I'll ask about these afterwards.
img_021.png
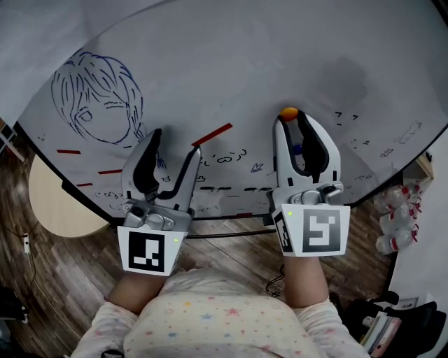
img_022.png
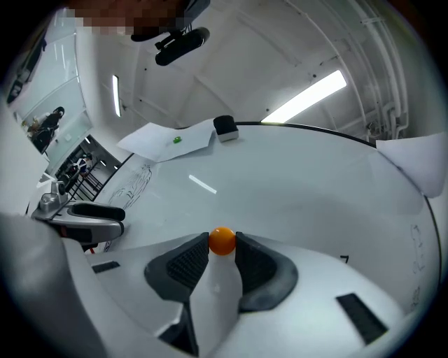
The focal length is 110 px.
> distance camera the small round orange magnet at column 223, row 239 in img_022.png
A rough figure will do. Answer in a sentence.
The image puts the small round orange magnet at column 223, row 239 in img_022.png at a depth of 0.1 meters.
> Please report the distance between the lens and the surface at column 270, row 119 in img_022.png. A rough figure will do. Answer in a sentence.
The distance between the lens and the surface at column 270, row 119 in img_022.png is 1.2 meters.
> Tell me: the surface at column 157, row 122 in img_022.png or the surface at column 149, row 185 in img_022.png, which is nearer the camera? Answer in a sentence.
Checking the surface at column 157, row 122 in img_022.png against the surface at column 149, row 185 in img_022.png, the one with less depth is the surface at column 149, row 185 in img_022.png.
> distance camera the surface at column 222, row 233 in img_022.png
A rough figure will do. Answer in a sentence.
Measured from the camera, the surface at column 222, row 233 in img_022.png is 0.1 meters away.
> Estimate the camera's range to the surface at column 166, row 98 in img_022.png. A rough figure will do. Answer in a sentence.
From the lens, the surface at column 166, row 98 in img_022.png is about 2.1 meters away.
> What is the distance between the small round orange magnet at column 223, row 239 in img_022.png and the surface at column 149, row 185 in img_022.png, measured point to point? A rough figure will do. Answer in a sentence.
As the crow flies, the small round orange magnet at column 223, row 239 in img_022.png to the surface at column 149, row 185 in img_022.png is 0.2 meters.
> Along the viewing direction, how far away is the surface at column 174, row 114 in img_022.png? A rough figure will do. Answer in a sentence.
The range from the camera to the surface at column 174, row 114 in img_022.png is 2.4 meters.
